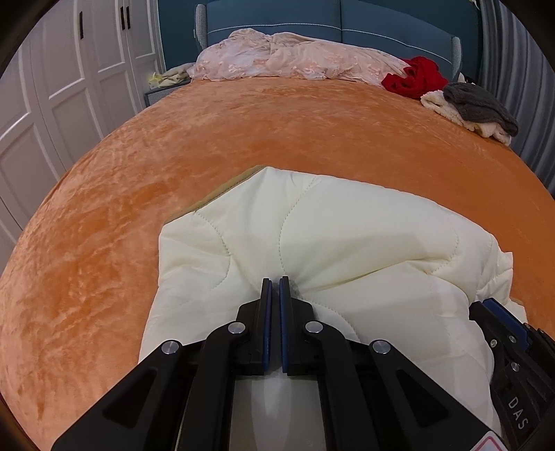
the orange plush bed cover at (207, 138) z distance from camera	33.8cm
the point at (212, 335) depth estimate	7.1cm
the point at (356, 326) z-depth	10.6cm
Distance (the cream quilted padded garment at (312, 236), the point at (308, 345))	7.3cm
closest to lens, the point at (108, 208) or the cream quilted padded garment at (312, 236)	the cream quilted padded garment at (312, 236)
proximity winner the point at (105, 309) vs the point at (258, 339)	the point at (258, 339)
range to the point at (308, 345)	7.3cm
viewer distance to the point at (258, 285)	12.7cm
